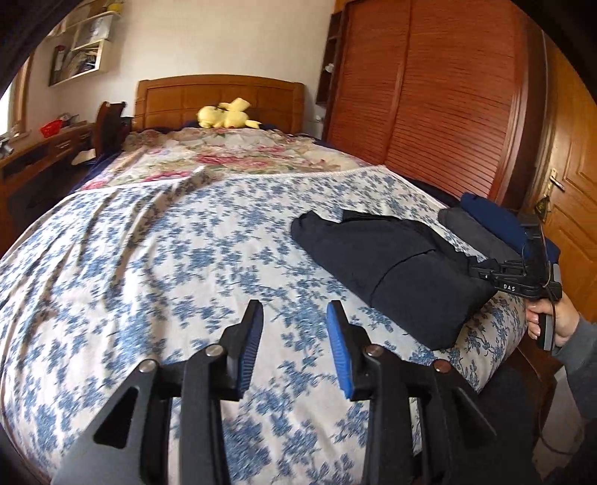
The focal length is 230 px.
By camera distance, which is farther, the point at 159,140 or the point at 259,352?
the point at 159,140

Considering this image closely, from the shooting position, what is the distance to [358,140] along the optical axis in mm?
1377

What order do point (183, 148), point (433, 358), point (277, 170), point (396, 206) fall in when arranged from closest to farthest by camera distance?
point (433, 358) < point (396, 206) < point (277, 170) < point (183, 148)

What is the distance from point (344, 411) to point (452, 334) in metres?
0.150

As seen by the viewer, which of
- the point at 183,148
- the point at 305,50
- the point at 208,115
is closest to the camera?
the point at 183,148

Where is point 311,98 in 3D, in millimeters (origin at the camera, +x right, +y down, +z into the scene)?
(144, -1431, 1853)

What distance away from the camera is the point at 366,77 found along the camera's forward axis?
115.9cm

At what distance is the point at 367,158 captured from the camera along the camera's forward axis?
132.2cm

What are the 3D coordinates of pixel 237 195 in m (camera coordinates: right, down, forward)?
(-0.166, -0.148, 0.621)

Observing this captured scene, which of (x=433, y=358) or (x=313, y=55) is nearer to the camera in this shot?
(x=433, y=358)

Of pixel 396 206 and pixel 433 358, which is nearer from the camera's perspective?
pixel 433 358

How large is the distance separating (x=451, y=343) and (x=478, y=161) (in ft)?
2.813

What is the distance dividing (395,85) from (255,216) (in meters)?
1.145

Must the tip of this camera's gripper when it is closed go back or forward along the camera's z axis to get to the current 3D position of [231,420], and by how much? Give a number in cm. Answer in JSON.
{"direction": "forward", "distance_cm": 2.5}

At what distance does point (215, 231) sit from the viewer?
0.446 m

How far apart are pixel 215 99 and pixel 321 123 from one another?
105.0 cm

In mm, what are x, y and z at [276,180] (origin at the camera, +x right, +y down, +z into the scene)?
(-70, -229, 759)

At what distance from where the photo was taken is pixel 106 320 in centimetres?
21.7

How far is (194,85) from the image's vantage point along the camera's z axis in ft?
4.453

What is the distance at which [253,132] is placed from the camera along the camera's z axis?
146.5cm

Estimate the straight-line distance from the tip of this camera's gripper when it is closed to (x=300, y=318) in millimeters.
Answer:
165

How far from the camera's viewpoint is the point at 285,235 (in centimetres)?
47.3

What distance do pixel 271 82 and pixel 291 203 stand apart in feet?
5.398

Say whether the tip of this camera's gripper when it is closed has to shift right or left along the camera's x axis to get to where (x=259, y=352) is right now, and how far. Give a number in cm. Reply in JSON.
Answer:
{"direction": "left", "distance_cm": 4.0}

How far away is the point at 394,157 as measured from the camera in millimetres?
1110

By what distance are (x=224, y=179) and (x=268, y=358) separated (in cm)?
62.7

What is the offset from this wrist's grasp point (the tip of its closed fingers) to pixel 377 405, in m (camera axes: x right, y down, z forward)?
(0.024, 0.012, -0.077)
